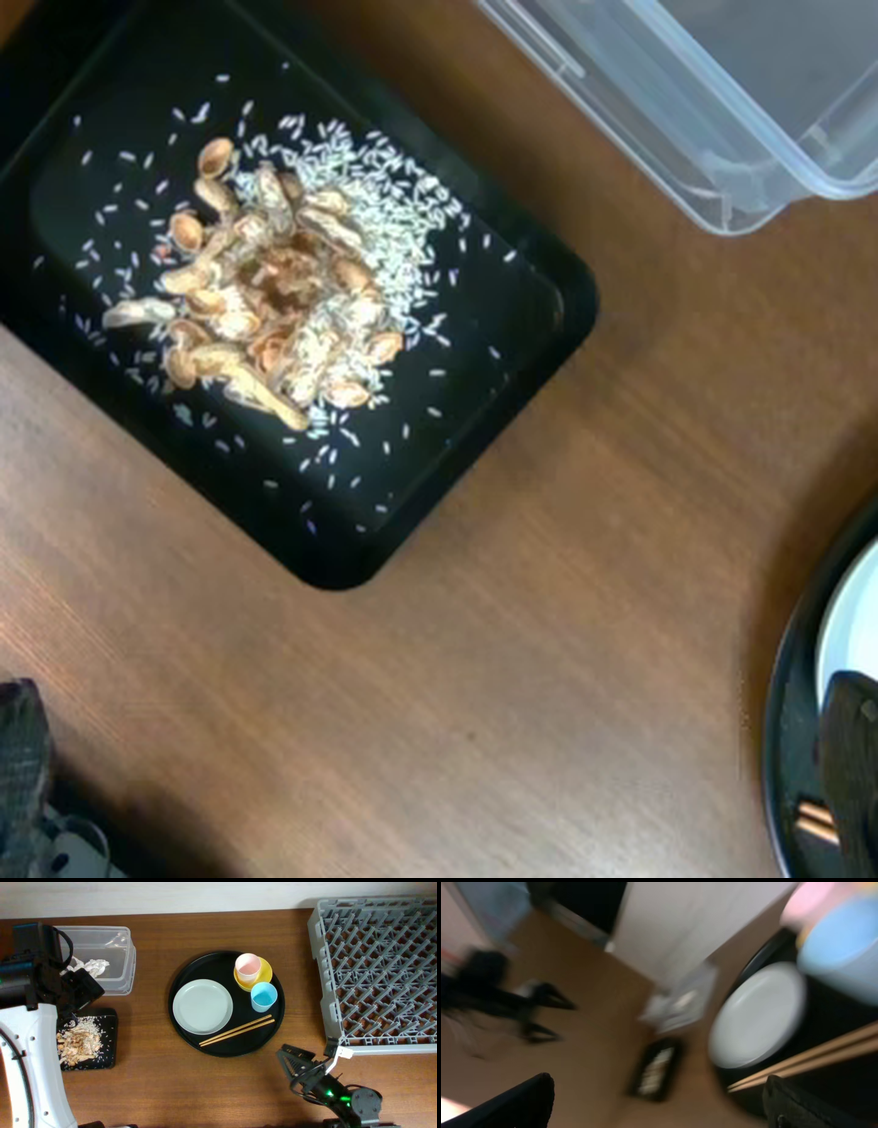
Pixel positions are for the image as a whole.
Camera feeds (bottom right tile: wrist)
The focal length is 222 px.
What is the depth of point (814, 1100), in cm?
6.9
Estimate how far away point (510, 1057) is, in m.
0.803
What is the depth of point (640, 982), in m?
1.124
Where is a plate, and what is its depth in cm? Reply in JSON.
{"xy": [758, 1015], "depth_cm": 37.6}
